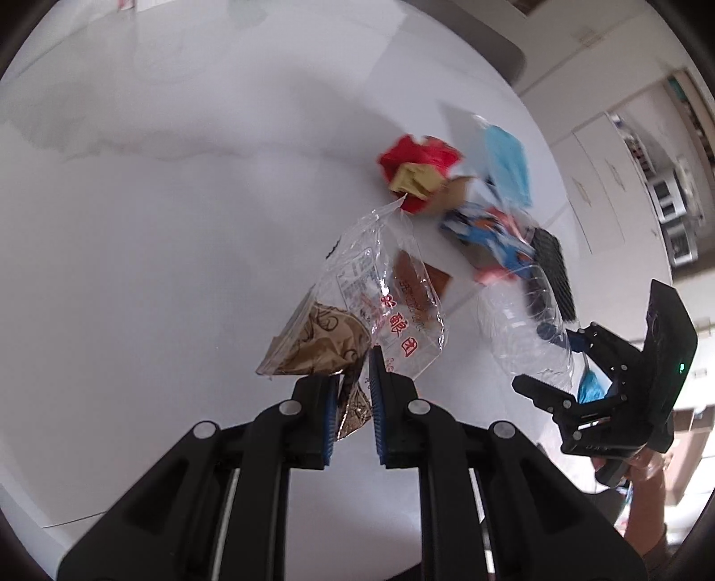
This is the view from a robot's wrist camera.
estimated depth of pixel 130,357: 13.7 centimeters
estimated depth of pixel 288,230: 19.8 centimeters
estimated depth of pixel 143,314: 14.7 centimeters
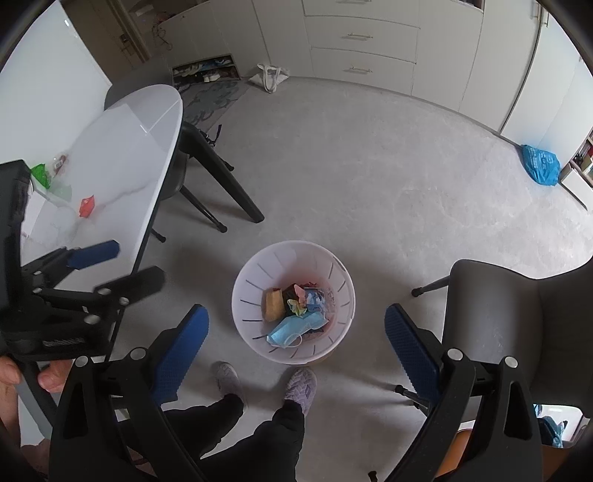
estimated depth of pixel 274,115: 143.7 centimeters
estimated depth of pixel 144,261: 116.1 centimeters
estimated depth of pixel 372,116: 129.9 centimeters
